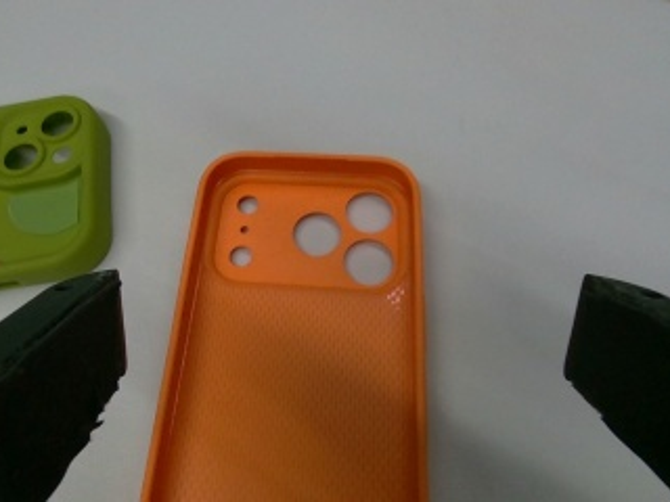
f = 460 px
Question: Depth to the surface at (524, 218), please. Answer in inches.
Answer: 6.5

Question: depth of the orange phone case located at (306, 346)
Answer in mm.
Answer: 141

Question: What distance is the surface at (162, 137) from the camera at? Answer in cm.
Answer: 17.8

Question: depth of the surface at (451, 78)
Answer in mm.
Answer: 193

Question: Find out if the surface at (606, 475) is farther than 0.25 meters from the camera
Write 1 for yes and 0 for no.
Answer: 0

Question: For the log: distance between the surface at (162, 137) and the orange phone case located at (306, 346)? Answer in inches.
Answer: 4.1

